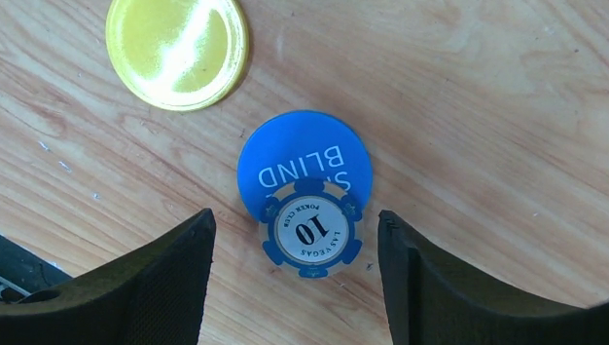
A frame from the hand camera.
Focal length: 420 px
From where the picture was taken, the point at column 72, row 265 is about 179 mm away.
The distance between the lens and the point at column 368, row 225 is 165 mm.
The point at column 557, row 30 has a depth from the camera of 140 mm.
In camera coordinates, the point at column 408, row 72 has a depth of 148 mm.
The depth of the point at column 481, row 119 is 150 mm.
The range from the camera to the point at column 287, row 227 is 157 mm.
